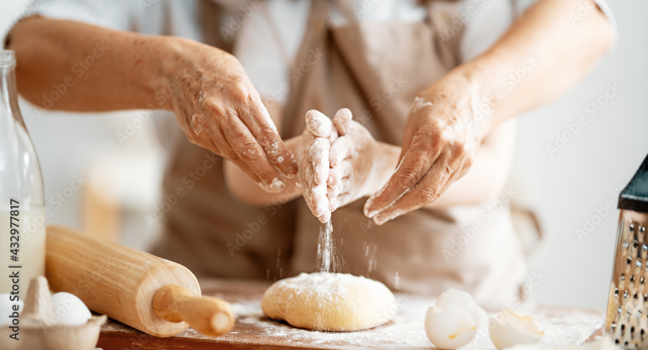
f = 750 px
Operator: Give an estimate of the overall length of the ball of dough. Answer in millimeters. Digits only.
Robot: 161
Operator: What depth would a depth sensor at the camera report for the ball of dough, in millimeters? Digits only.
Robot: 884
